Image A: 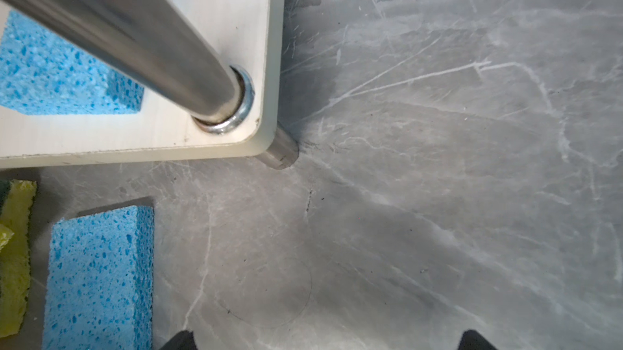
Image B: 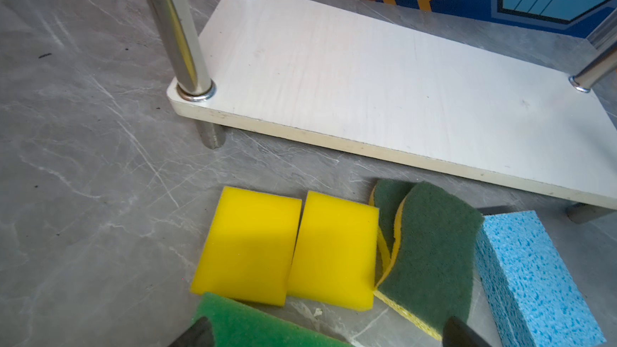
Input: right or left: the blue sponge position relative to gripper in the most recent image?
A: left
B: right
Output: B
